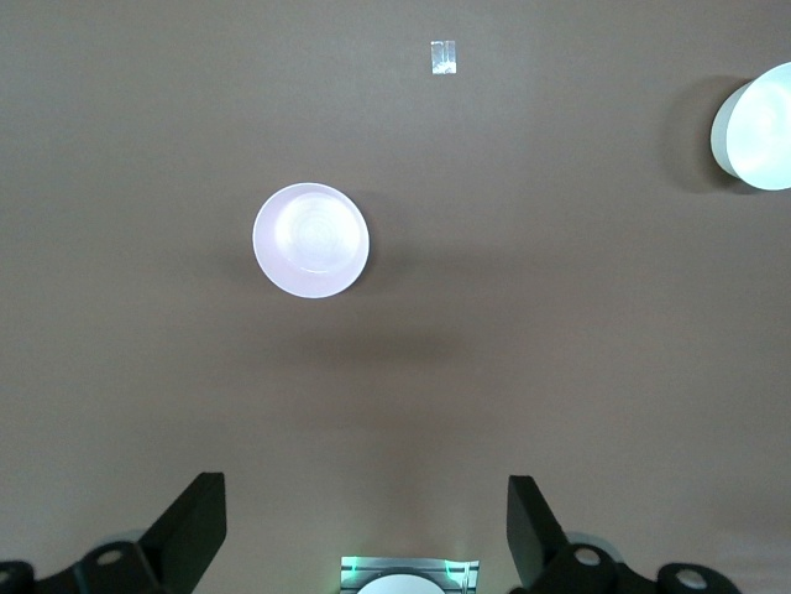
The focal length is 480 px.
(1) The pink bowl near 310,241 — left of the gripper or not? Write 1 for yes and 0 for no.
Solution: 1
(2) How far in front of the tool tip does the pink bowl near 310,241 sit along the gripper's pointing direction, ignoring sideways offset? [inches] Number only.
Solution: 14.9
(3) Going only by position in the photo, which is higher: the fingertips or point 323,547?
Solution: the fingertips
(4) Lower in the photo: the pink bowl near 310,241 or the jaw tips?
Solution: the jaw tips
